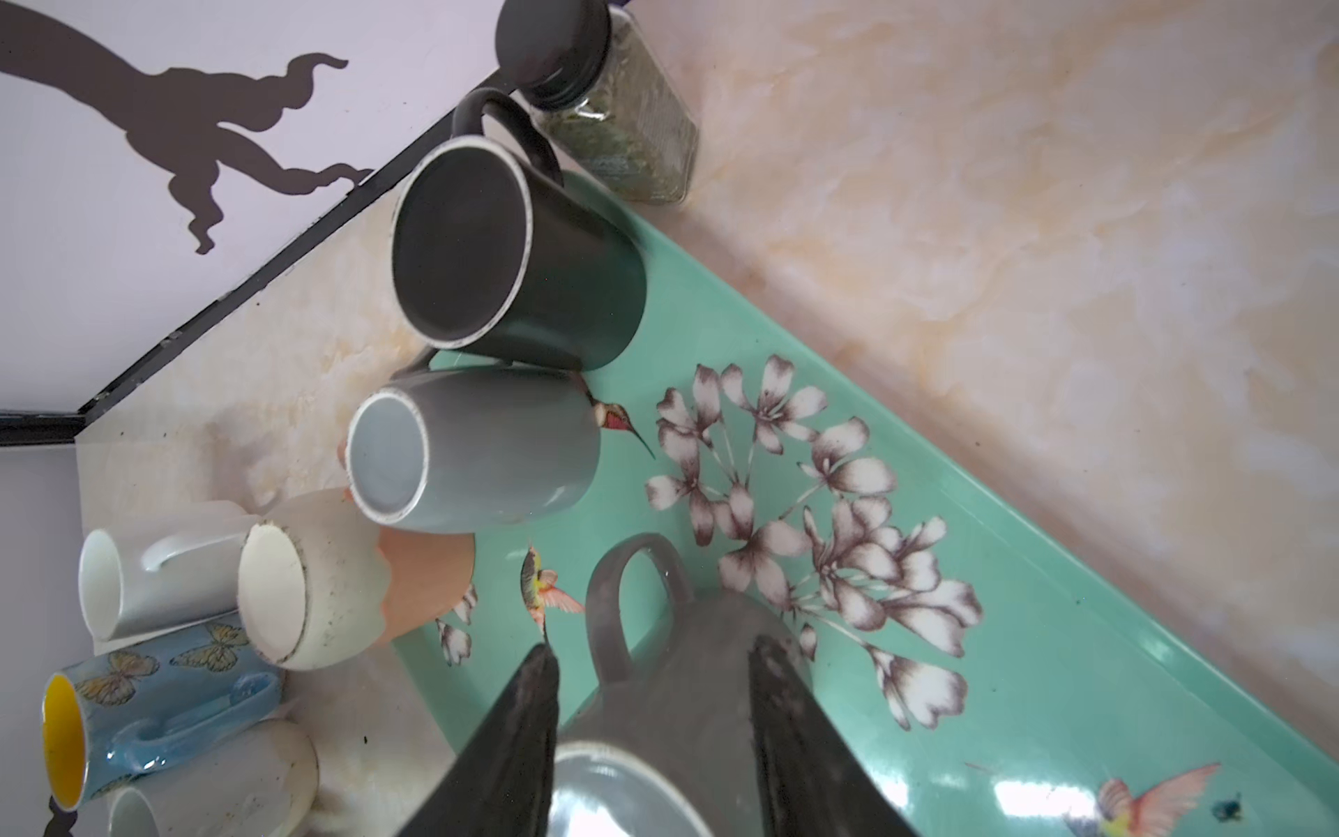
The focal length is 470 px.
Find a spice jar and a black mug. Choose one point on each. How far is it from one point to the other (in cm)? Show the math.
Spice jar: pixel (579, 62), depth ≈ 16.2 cm
Black mug: pixel (518, 274), depth ≈ 17.2 cm
Gap in the image plane ≈ 7.0 cm
Depth gap = 17.2 - 16.2 = 1.0 cm
Total distance = √(gap in the image plane² + depth gap²) = √(7.0² + 1.0²) = 7.1 cm
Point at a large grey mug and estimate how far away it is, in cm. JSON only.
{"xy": [471, 446], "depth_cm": 19.7}
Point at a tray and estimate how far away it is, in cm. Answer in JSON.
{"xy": [1048, 692], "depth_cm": 17.9}
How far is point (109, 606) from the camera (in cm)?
35.9
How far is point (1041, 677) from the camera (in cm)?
18.0
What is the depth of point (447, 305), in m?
0.188
